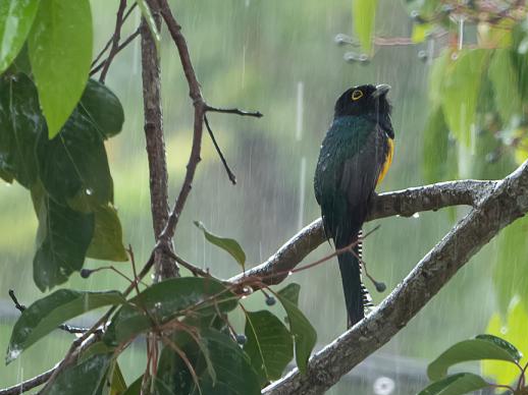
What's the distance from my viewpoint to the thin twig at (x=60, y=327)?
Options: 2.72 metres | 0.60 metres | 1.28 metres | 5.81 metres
1.28 metres
